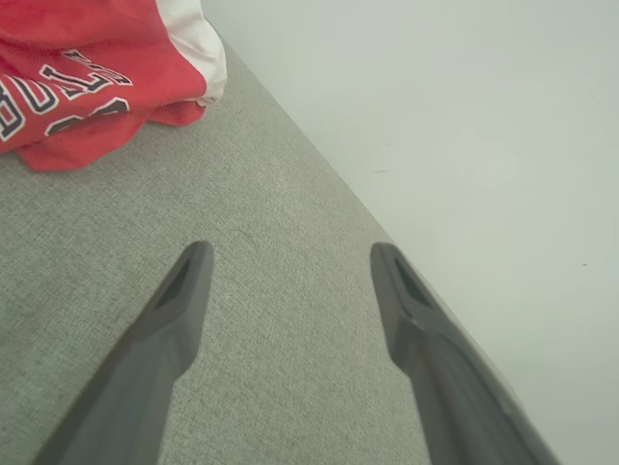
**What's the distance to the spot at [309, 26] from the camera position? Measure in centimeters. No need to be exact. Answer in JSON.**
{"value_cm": 55}

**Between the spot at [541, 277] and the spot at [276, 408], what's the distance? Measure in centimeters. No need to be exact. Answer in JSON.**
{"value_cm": 73}

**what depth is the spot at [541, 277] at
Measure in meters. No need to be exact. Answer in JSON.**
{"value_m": 0.77}

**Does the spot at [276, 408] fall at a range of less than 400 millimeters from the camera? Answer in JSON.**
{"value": true}

